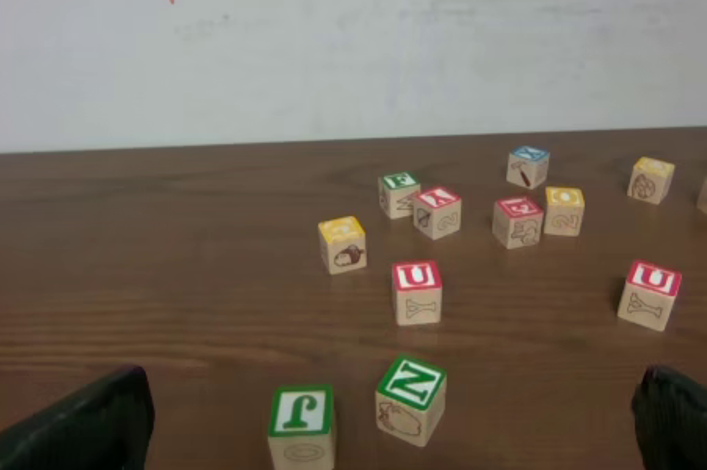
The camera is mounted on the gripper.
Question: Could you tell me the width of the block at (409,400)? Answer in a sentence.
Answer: To grasp the block at (409,400), the gripper must open about 3.8 centimetres.

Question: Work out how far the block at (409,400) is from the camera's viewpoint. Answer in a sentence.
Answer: Seen from the camera, the block at (409,400) lies at a depth of 25.6 centimetres.

